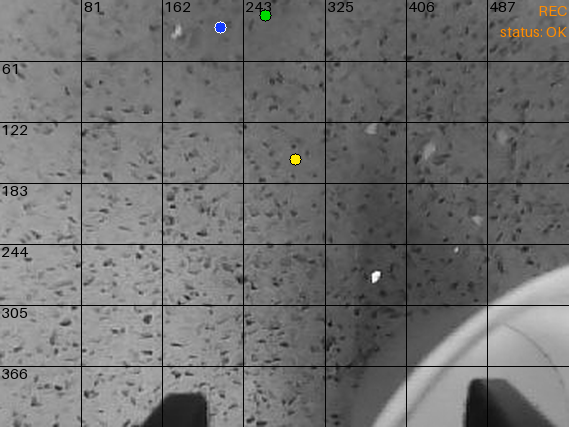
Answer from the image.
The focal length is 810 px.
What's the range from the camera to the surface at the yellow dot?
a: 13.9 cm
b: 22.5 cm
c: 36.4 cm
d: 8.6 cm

b

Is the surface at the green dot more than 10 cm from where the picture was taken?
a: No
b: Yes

b

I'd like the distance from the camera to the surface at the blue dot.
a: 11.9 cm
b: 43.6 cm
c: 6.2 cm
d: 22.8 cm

d

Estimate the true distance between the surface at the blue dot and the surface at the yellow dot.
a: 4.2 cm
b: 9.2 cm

a

